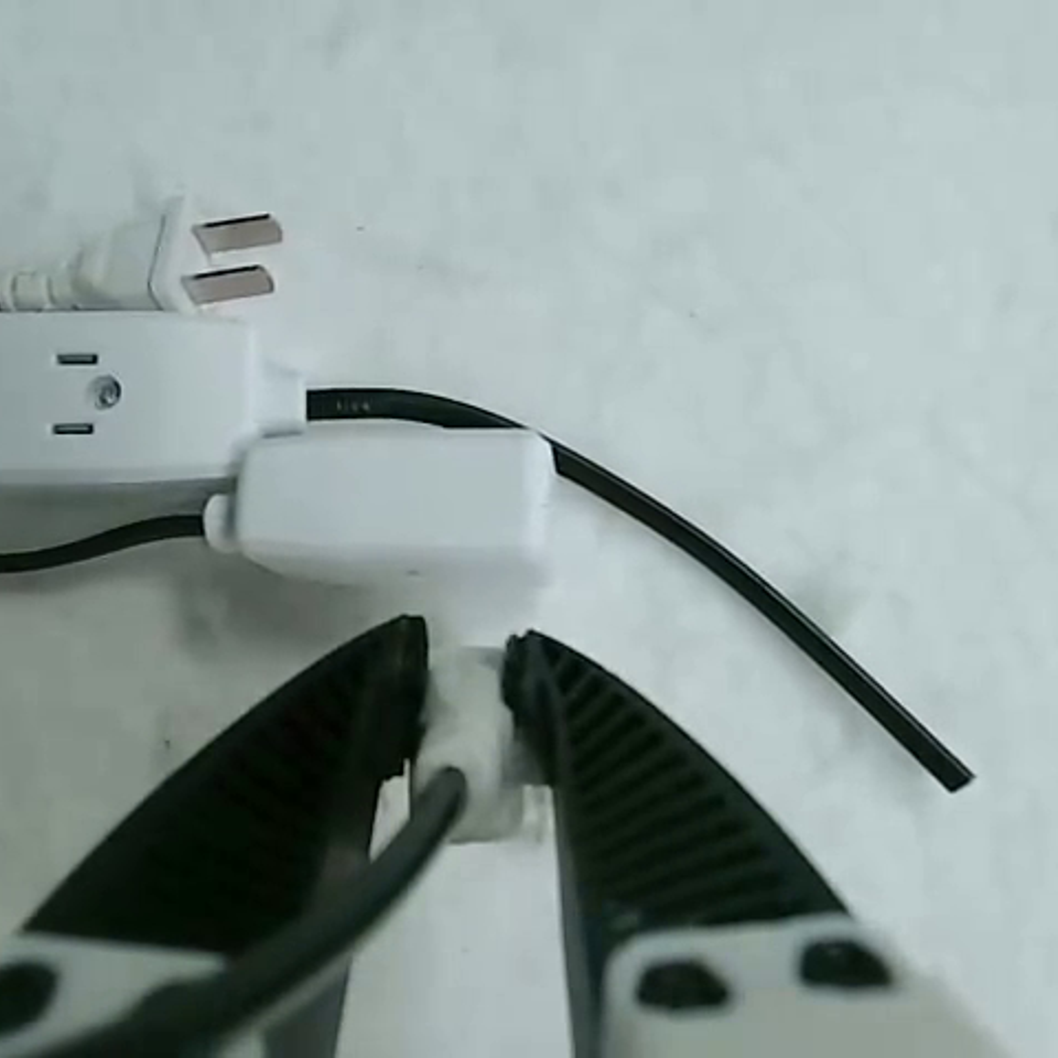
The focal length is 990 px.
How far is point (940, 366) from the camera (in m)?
0.18
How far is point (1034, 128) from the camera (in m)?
0.19
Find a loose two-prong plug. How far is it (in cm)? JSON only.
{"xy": [153, 261], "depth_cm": 18.0}
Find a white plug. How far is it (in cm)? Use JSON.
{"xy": [386, 503], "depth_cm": 15.0}
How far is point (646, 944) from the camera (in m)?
0.08
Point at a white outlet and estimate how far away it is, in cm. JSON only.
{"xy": [113, 400], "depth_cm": 16.3}
